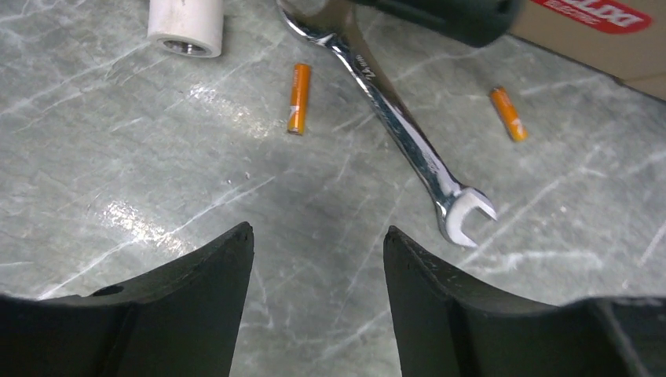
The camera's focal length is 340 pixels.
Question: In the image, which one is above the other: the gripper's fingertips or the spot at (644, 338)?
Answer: the gripper's fingertips

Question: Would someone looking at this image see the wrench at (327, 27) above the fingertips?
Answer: yes

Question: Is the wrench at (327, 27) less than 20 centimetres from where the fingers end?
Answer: yes

